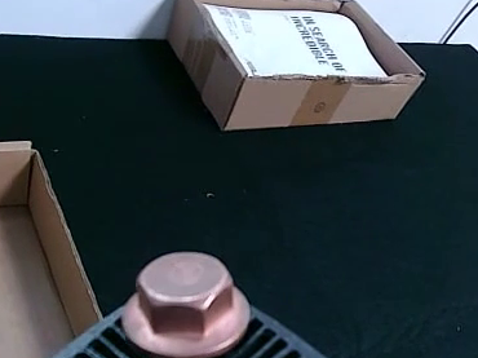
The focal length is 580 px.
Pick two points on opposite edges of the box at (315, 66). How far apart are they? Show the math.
Actual size ≈ 26.1 cm
Edge pixels: (177, 55), (423, 75)
Size in pixels = sqrt((423 - 177)^2 + (75 - 55)^2) = 247 px
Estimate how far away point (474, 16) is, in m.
0.820
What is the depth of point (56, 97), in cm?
49.4
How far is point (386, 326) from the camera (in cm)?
41.9
